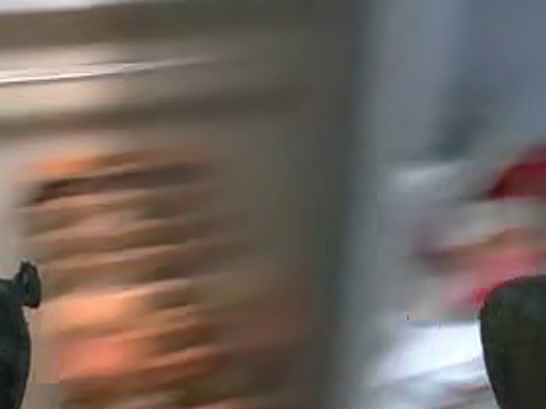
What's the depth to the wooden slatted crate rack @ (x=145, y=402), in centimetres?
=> 43 centimetres.
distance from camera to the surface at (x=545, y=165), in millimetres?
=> It's about 412 millimetres away.
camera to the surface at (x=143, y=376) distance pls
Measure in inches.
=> That's 18 inches.
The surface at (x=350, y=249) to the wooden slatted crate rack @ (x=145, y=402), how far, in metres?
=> My estimate is 0.21 metres.
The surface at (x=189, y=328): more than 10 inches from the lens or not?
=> yes
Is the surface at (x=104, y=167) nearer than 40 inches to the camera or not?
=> yes
